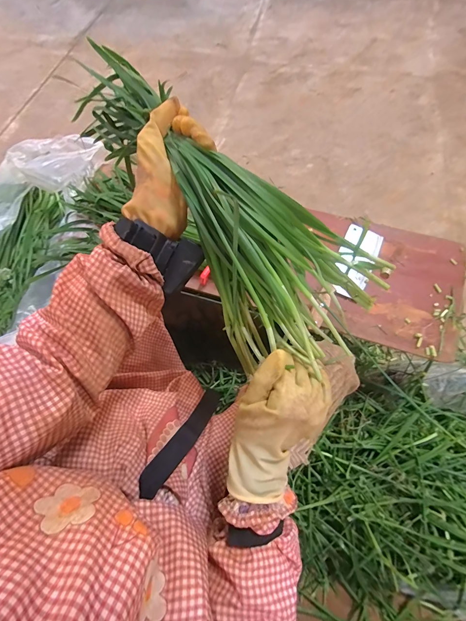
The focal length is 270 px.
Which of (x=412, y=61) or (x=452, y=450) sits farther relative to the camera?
(x=412, y=61)

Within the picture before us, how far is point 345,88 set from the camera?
1441 mm

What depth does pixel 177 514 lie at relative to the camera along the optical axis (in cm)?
28.5

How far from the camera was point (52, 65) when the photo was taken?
1.52 m

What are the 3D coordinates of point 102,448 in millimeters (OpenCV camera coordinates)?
(-167, 178, 350)

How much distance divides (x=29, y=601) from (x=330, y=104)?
5.999ft

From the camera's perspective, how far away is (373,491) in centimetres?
60.7

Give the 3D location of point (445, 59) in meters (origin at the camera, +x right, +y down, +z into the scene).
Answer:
(1.165, -1.373, 1.534)

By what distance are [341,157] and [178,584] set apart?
1.48 metres

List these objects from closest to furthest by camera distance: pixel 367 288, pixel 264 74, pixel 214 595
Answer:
pixel 214 595, pixel 367 288, pixel 264 74

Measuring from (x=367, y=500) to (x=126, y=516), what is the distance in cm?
59.0

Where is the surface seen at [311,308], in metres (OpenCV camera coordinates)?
(0.165, -0.004, 0.577)

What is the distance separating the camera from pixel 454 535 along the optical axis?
55.3 cm

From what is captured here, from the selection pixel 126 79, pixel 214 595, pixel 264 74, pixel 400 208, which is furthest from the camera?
pixel 264 74

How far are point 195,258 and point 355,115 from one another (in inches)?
59.10

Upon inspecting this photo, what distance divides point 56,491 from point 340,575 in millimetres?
752

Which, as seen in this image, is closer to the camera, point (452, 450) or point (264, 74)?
point (452, 450)

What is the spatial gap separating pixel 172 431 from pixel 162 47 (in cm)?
210.1

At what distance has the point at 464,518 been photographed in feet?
1.82

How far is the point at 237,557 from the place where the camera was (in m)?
0.28

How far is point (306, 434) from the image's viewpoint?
0.932ft

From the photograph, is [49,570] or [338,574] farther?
[338,574]

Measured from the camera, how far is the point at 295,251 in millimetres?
303
